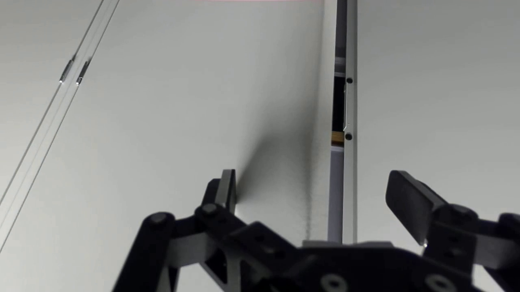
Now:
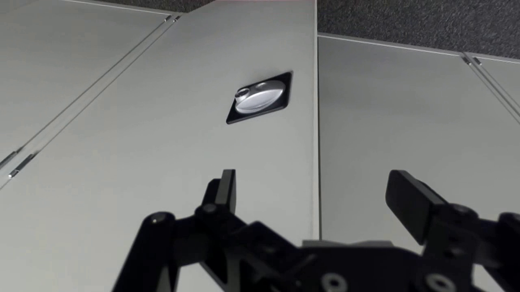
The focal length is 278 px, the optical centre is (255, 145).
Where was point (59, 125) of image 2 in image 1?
[98, 29]
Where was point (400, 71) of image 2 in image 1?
out of view
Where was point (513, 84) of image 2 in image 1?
out of view
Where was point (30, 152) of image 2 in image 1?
[85, 59]
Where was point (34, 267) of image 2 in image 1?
[129, 155]
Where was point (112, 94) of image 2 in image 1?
out of view
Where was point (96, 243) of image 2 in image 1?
[170, 135]
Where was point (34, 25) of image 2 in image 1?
out of view
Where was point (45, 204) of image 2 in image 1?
[117, 106]
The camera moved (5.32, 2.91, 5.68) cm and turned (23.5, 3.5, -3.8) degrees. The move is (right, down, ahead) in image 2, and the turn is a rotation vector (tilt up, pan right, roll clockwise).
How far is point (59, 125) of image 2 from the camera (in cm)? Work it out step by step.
In image 1: (98, 29)
Lens distortion: small
Without the rotation = (98, 29) rotated by (-23.5, -3.5, 3.8) degrees = (94, 137)
Shift in x = 94 - 59 = 35 px
Pixels from centre = 94 - 255 = -161 px
Depth = (focal length * move right - pixels from centre * move ahead) / shift = (278 * 5.32 - (-161) * 5.68) / 35 = (1478.96 - (-914.48)) / 35 = 2393.44 / 35 = 68.4 cm
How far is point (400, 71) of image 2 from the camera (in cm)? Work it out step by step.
In image 1: out of view, so can't triangulate
Estimated depth: about 106.9 cm
